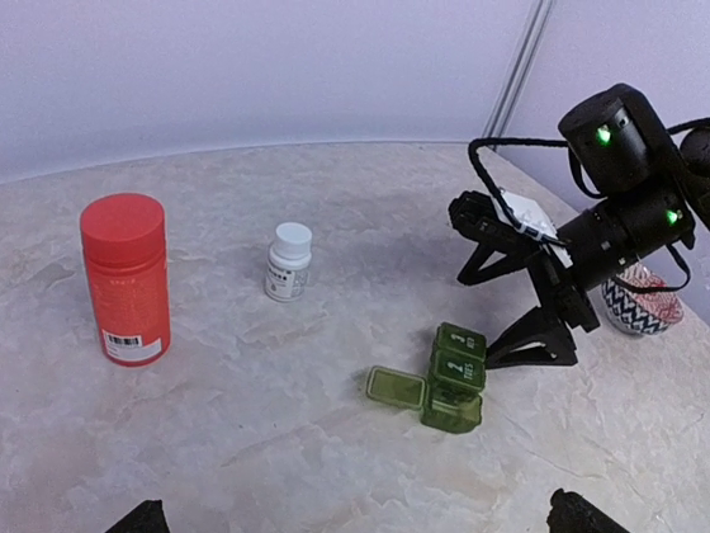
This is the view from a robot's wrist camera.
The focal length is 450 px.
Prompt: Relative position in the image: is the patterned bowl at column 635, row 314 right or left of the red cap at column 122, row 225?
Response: Right.

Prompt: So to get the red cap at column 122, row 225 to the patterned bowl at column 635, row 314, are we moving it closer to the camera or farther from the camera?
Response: Farther.

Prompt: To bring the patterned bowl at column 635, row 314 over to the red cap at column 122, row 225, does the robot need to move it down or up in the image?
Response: Up.

